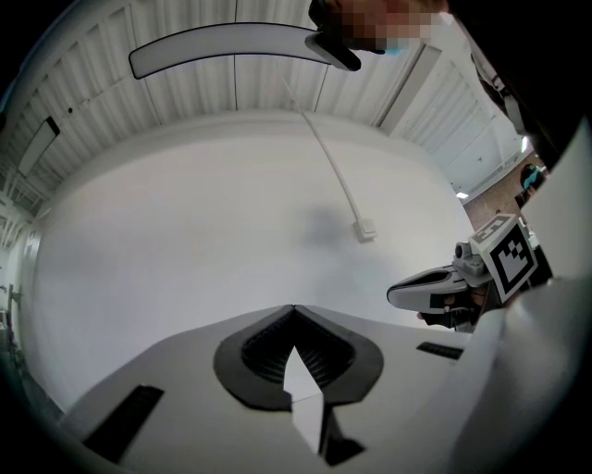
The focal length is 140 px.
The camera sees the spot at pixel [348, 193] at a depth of 65.7 centimetres.
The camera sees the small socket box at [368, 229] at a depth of 60.1 centimetres.
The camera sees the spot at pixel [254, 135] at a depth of 73.9 centimetres.
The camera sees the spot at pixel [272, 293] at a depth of 45.9 centimetres.
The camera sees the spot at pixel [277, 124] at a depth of 81.2 centimetres.
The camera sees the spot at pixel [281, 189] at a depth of 61.2 centimetres.
